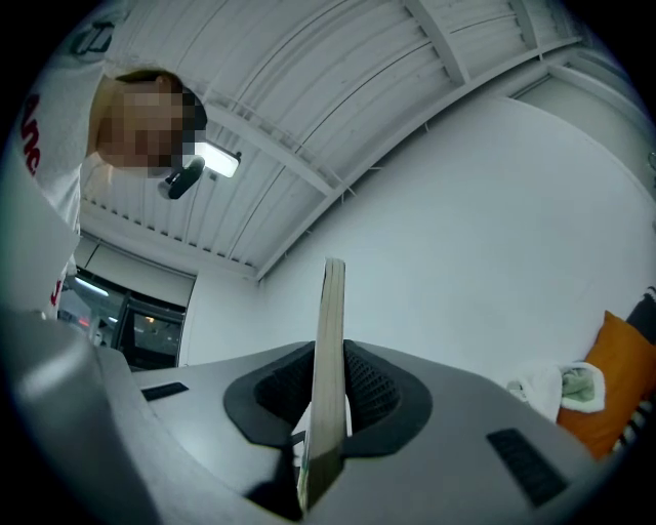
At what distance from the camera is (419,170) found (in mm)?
1122

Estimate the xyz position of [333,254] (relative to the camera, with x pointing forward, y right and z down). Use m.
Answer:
(1.567, 0.035, -0.094)

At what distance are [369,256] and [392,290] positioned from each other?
1.155 feet

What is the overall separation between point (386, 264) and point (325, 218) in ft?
3.648

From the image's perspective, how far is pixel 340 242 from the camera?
61.13 inches

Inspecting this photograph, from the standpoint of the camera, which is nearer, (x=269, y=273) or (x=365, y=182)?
(x=365, y=182)

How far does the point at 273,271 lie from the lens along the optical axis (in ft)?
8.366

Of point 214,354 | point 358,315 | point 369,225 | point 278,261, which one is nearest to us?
point 358,315

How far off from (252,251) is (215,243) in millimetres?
603

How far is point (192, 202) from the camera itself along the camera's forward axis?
4.875 ft

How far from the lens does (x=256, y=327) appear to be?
2.174m

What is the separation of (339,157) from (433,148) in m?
0.950

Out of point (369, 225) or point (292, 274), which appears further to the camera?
point (292, 274)

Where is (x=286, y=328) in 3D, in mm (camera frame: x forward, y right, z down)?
(1721, -516, 764)

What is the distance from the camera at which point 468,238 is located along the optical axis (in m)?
0.729

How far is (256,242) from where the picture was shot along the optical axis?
2.262 m

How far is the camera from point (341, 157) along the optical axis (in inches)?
59.25
